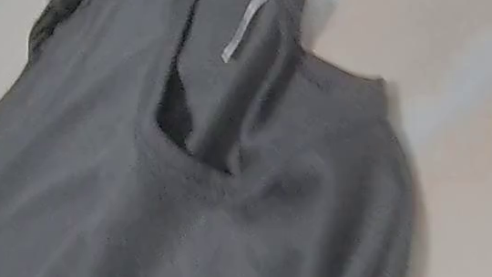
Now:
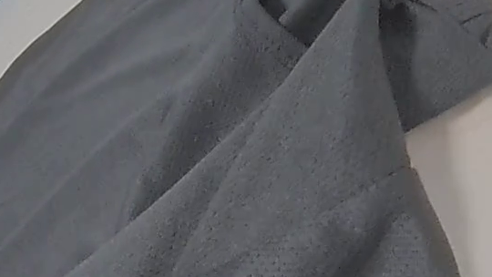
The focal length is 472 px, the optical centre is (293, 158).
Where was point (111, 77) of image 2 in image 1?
[32, 201]
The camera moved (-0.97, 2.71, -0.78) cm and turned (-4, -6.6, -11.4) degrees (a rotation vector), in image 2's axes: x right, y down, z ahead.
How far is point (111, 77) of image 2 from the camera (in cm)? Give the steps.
Same point in image 1: (32, 201)
Lens distortion: too large to triangulate
Depth ≈ 26.1 cm
